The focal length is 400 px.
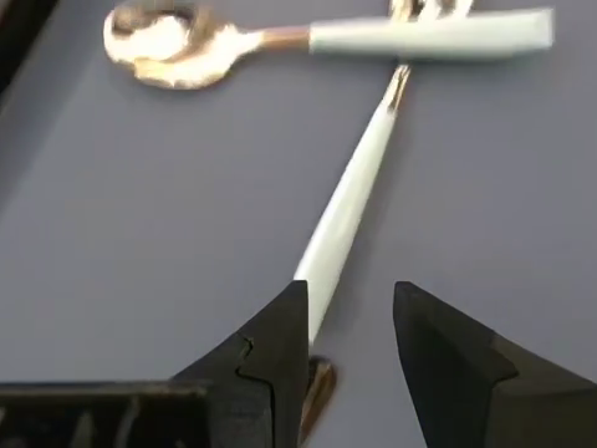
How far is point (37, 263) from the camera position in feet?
0.483

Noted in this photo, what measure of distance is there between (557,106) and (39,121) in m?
0.197

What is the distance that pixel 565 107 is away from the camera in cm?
15.6

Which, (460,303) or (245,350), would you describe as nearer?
(245,350)

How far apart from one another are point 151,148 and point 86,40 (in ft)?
0.148

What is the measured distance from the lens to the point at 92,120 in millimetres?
149

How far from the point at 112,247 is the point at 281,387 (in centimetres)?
10.8

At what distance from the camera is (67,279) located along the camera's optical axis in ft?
0.485

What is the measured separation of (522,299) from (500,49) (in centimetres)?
9.6

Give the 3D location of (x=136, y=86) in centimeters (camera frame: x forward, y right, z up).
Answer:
(14.9, -5.9, 5.0)

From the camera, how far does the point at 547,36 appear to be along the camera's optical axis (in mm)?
142

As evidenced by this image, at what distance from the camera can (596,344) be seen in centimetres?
15.6

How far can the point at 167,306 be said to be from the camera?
149 mm

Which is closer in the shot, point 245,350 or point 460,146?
point 245,350

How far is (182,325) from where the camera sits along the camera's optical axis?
0.149 metres

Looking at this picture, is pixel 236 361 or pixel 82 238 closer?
pixel 236 361

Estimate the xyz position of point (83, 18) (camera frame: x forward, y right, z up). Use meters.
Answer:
(0.149, -0.078, 0.075)
